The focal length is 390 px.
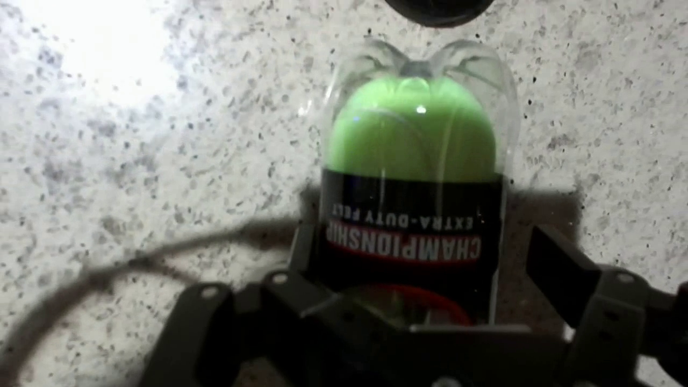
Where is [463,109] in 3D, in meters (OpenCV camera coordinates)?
(0.040, -0.029, 0.136)

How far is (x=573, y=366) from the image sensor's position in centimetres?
7.4

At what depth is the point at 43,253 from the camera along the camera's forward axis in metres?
0.168

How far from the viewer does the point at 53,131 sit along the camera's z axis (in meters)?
0.162

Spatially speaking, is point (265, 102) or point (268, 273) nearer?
point (268, 273)

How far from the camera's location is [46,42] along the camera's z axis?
0.516 feet

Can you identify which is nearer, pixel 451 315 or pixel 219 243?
pixel 451 315

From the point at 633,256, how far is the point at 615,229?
0.025 meters

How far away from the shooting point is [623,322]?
0.090 meters

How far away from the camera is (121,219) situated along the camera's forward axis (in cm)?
17.4

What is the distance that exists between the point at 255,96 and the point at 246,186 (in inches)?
1.64

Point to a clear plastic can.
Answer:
(414, 204)

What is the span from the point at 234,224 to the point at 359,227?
2.93 inches

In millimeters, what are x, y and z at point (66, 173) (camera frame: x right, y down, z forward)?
(-118, -9, 166)

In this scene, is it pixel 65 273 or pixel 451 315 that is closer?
pixel 451 315

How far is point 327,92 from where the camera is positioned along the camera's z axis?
18.7 centimetres

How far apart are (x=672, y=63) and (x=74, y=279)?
0.340m

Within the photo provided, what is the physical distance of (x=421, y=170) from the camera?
134 millimetres
